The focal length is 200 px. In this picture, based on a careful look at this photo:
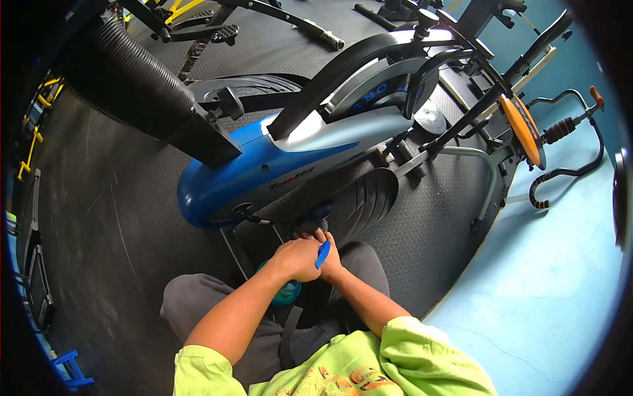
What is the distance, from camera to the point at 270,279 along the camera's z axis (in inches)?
10.73

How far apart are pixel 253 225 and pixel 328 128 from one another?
17.01 inches

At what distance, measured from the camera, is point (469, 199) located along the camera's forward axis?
33.44 inches

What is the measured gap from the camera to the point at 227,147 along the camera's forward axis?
30.5 cm

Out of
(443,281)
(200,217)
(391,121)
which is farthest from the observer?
(443,281)

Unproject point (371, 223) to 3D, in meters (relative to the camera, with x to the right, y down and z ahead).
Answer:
(0.157, 0.067, 0.578)

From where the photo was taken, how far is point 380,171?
58.6cm

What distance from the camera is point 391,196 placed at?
23.25 inches

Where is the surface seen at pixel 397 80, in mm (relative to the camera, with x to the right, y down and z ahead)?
(196, -297, 411)

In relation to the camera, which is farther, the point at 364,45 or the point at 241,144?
the point at 241,144

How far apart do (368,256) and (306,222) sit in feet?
0.69

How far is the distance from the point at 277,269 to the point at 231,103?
24.3 centimetres

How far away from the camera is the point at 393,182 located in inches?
23.06

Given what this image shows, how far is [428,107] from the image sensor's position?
913 mm

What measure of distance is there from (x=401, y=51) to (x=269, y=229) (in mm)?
638

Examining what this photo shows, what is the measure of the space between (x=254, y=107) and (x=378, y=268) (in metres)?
0.53

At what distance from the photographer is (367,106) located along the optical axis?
1.440 feet

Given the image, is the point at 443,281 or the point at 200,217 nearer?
the point at 200,217

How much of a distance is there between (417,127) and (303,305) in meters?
0.91

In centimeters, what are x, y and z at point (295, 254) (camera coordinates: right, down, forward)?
(-3.6, 8.9, 32.5)

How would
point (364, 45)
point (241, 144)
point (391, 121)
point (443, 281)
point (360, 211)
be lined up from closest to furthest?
point (364, 45) → point (241, 144) → point (391, 121) → point (360, 211) → point (443, 281)

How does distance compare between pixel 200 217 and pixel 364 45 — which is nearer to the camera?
pixel 364 45

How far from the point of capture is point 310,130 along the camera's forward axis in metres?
0.38
